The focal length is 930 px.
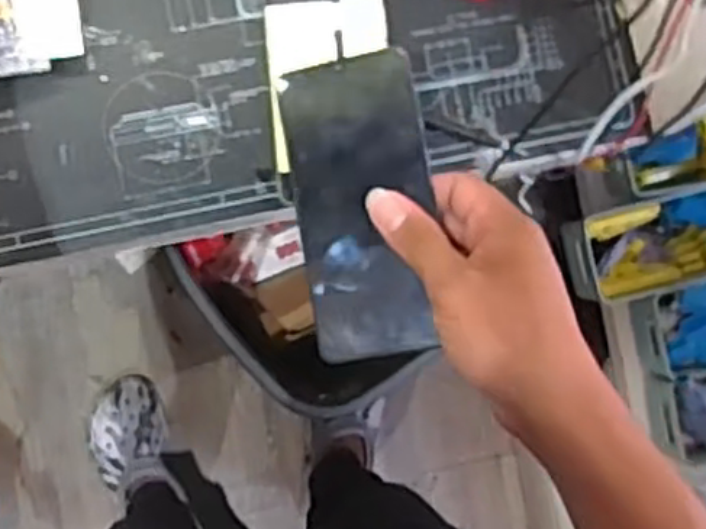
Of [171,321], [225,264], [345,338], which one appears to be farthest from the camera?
[171,321]

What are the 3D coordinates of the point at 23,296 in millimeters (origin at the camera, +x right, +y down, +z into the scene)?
(-472, 46, 1293)

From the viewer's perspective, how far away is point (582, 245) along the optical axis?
1.09 meters

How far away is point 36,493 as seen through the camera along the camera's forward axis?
1.28m

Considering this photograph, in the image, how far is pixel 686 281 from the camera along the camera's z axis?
110.6 cm

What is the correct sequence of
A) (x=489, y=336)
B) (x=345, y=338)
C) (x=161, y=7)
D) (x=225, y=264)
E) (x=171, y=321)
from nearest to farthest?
(x=489, y=336) < (x=345, y=338) < (x=161, y=7) < (x=225, y=264) < (x=171, y=321)

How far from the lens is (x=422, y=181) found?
48.2 centimetres

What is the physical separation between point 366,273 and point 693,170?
0.75 metres

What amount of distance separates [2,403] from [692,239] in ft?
3.05

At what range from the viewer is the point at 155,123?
1.887ft

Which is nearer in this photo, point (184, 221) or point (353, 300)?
point (353, 300)

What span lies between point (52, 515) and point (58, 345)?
0.24m

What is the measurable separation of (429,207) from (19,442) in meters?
0.99

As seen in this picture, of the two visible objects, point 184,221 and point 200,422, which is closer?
point 184,221

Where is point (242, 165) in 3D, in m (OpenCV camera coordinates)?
(-0.071, -0.063, 0.587)

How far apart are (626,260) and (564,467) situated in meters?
0.74

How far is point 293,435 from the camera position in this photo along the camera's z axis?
1.35 metres

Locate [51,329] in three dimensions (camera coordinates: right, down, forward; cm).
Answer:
(-43.2, 9.4, 129.6)

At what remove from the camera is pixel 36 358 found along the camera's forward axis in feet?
4.24

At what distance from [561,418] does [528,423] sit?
16 millimetres

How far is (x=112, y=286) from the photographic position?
1.30m

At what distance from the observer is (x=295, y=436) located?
135.5 cm

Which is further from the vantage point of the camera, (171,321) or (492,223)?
(171,321)
